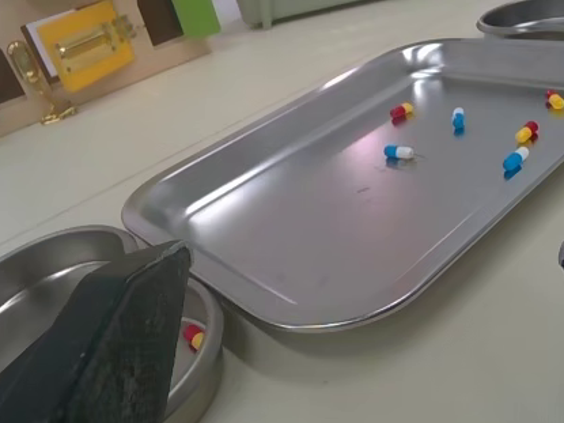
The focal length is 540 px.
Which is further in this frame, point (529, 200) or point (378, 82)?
point (378, 82)

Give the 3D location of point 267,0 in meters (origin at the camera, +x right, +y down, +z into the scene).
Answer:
(-0.019, -0.301, 0.768)

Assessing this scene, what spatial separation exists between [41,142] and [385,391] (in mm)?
520

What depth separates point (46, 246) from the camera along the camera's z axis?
12.57 inches

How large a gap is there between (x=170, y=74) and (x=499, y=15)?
16.24 inches

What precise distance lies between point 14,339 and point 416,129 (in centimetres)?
26.8

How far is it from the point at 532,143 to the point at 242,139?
0.19 m

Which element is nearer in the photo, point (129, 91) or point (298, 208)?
point (298, 208)

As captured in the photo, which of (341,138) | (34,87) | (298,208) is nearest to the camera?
(298,208)

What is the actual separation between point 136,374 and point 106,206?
1.101ft

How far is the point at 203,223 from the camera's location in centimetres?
33.3

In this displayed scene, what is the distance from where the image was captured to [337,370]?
0.656 feet

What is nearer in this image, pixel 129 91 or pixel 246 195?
pixel 246 195

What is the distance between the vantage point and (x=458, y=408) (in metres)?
0.17

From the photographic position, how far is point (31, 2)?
0.63 meters

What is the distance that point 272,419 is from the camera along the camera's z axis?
7.45 inches

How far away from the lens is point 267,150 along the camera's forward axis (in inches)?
15.23

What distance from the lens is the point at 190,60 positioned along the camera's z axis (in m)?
0.75

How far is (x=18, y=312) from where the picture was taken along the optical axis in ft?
0.99

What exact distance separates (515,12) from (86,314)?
1.689 feet

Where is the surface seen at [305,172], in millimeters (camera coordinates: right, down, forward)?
(17, -26, 356)

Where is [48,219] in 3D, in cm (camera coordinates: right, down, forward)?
(-16.7, 0.6, 40.5)

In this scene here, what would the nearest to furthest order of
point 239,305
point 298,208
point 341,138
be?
point 239,305, point 298,208, point 341,138
